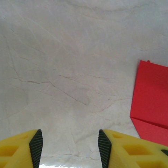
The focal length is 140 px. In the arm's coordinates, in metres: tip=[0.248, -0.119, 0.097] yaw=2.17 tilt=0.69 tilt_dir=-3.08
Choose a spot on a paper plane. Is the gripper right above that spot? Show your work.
Paper plane: at (158, 101)
Going straight down, the gripper lands at: (43, 121)
Gap right in the image ≈ 0.190 m
Gap up in the image ≈ 0.023 m
Image right, in the arm's axes = (cos(yaw), sin(yaw)) = (cos(2.17), sin(2.17)) = (-0.564, 0.826)
Image up, in the arm's axes = (-sin(yaw), cos(yaw)) = (-0.826, -0.564)
Move = gap right × image right + gap up × image up = 0.190 × (-0.564, 0.826) + 0.023 × (-0.826, -0.564) = (-0.126, 0.144) m
Goal = tip + move = (0.248, -0.119) + (-0.126, 0.144) = (0.122, 0.025) m
Length of the move = √((-0.126)² + 0.144²) = 0.191 m
Lined up (within 0.02 m)? 0.191 ≥ 0.02, so no
